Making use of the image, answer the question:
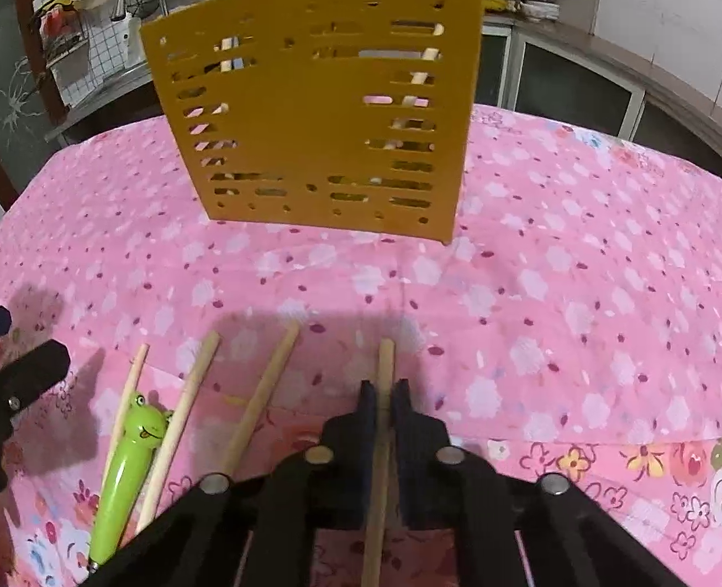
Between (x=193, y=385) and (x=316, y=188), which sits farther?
(x=316, y=188)

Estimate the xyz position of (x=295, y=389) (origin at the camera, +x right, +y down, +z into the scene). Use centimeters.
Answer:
(-2.6, 3.8, 12.9)

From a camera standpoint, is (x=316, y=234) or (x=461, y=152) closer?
(x=461, y=152)

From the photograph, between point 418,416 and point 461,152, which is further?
point 461,152

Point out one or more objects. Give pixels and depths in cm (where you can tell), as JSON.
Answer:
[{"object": "green frog-headed utensil", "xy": [126, 468], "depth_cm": 9.9}, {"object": "pink cloth", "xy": [574, 298], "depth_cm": 14.4}, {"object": "chopstick", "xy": [375, 491]}, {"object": "yellow slotted holder", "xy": [315, 121], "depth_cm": 13.5}]

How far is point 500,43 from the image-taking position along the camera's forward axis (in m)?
0.889

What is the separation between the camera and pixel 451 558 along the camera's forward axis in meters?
0.087

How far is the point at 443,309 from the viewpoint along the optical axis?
0.147 m

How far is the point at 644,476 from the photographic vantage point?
8.9cm

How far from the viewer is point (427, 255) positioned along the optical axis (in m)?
0.167

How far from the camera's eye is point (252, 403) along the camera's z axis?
0.125 m

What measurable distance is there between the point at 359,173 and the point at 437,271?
0.195ft

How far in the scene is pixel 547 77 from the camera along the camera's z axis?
0.855m

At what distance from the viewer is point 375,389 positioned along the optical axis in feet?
0.397

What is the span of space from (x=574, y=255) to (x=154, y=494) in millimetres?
234

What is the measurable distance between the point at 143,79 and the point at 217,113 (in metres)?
0.843

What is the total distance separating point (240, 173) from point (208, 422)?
0.128 meters

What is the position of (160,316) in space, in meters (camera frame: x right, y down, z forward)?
(-0.105, 0.012, 0.155)
